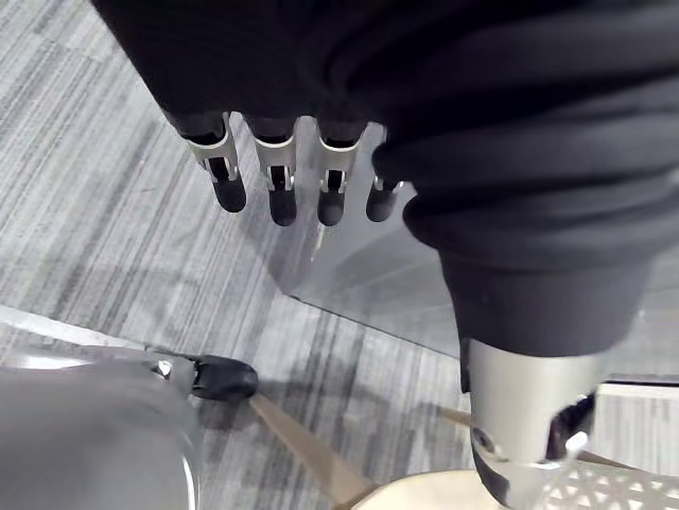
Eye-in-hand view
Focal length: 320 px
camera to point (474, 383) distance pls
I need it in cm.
8.8cm
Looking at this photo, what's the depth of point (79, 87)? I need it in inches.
21.7in
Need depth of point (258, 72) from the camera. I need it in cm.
6.7cm
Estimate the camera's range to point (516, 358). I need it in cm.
7.3cm
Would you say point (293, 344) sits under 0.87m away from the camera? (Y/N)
Y
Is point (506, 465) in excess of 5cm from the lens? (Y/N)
Y
